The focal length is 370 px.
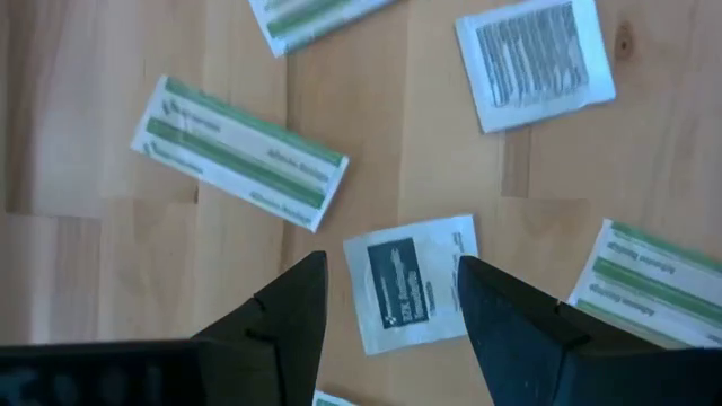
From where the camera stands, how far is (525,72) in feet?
0.498

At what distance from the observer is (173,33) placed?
0.157 metres

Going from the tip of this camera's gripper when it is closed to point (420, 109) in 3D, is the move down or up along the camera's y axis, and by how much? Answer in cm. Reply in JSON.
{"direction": "up", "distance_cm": 6.0}

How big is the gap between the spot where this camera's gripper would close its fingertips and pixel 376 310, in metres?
0.056

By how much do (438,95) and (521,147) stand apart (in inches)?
1.64

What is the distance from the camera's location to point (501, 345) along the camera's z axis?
8.0cm

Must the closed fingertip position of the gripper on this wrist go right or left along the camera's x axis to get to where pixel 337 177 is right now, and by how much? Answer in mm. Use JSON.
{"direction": "left", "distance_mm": 21}

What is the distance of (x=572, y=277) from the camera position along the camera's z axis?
0.511 ft

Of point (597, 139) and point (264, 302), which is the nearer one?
point (264, 302)

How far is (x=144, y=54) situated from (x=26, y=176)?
76 mm

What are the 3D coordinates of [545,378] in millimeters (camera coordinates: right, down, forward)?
(33, 31, 65)

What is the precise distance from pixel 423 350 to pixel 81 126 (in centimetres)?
17.9

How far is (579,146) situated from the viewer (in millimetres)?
154

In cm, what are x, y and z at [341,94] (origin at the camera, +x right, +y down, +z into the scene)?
(-1.0, -4.8, 15.6)

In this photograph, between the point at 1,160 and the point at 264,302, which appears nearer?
the point at 264,302

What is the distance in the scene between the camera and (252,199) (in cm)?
15.8

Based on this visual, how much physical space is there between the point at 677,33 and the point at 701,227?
0.082m

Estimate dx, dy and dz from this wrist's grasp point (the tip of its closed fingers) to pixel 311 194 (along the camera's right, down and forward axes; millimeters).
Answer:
(-32, -24, 47)

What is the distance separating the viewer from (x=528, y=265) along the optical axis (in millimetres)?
156

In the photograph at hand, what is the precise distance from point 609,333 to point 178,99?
17.0 centimetres

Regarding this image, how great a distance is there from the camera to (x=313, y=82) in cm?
15.6

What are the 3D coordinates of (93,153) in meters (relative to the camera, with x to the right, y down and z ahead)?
(-0.119, -0.023, 0.159)

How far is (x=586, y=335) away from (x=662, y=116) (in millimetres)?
140

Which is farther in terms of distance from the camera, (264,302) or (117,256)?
(117,256)

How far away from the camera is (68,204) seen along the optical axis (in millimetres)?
160
